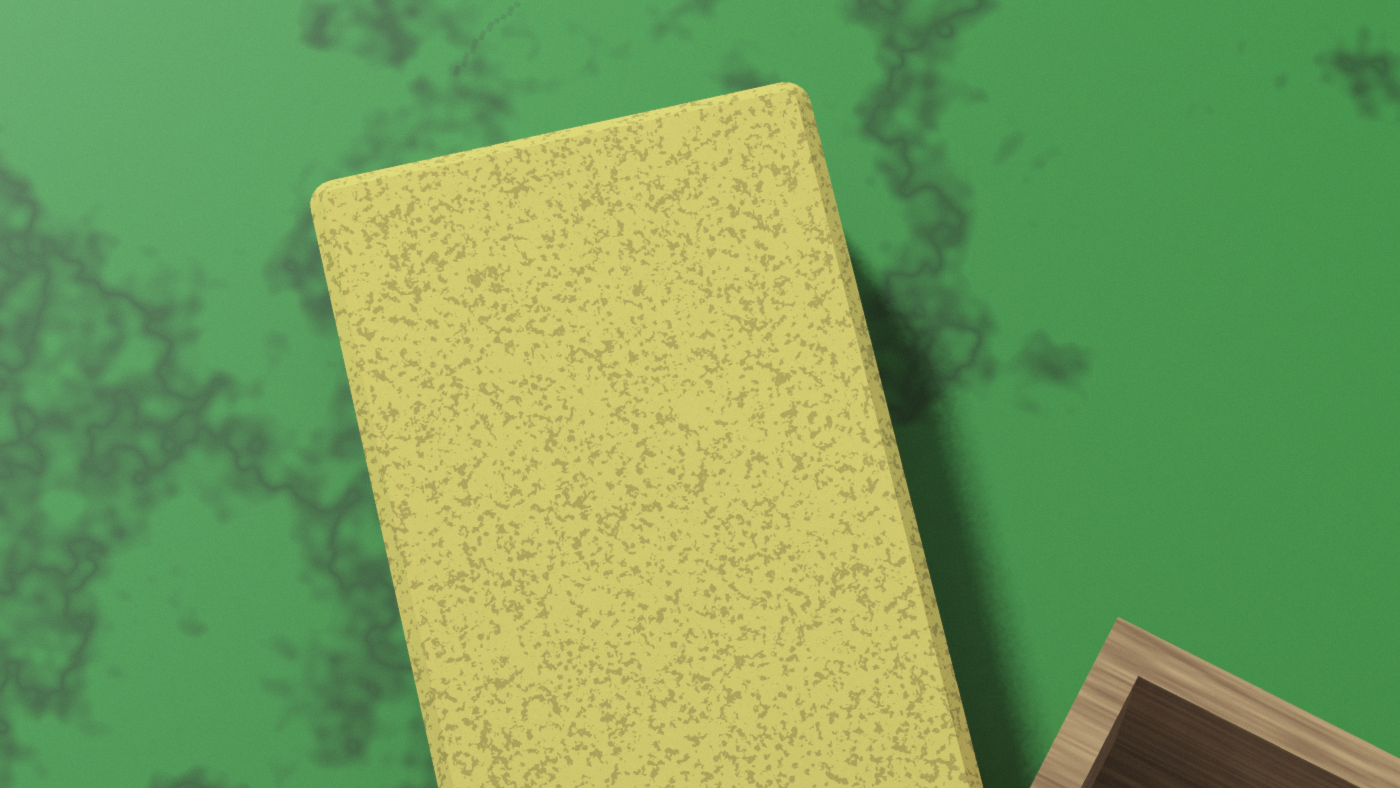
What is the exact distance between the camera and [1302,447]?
0.727 meters

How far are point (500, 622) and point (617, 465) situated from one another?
0.087ft

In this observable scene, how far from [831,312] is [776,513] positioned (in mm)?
29

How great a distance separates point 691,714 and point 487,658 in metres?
0.028

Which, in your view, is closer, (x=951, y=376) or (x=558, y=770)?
(x=558, y=770)

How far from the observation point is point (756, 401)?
0.689m

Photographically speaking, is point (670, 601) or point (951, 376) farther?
point (951, 376)

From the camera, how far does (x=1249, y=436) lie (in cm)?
72.8

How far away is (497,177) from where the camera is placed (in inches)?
27.46

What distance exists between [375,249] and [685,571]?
0.062 metres

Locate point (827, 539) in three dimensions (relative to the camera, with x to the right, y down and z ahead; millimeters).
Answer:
(17, 19, 683)

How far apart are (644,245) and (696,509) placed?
38 millimetres

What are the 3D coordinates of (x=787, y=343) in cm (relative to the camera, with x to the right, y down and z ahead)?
(1.2, -0.7, 69.1)

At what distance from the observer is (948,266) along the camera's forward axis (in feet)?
2.412

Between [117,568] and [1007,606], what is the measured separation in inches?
4.95

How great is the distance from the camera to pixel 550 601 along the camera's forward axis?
2.233 feet

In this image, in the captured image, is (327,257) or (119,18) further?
(119,18)

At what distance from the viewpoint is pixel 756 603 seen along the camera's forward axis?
68.1cm

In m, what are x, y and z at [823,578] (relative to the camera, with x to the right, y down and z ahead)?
(0.016, 0.025, 0.682)

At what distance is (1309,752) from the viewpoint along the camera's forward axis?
0.671 metres

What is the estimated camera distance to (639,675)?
67.8cm
